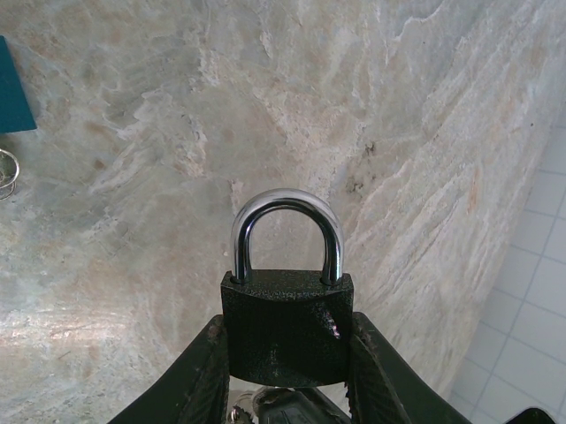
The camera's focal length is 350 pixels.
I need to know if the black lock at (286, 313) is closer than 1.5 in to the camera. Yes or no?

No

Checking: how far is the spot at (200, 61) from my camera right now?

18.3 cm

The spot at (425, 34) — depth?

28.4 cm

